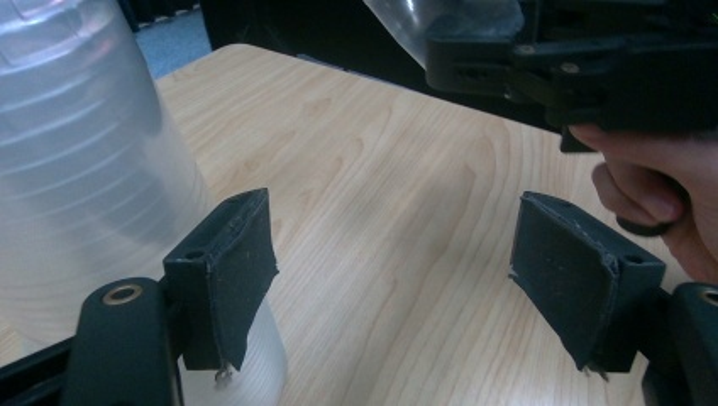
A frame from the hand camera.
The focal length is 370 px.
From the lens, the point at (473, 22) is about 0.160 meters away.
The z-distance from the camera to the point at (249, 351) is 0.133 meters.
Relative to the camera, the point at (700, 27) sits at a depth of 0.125 meters.
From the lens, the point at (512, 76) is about 0.147 meters away.
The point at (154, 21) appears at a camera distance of 2.029 meters.
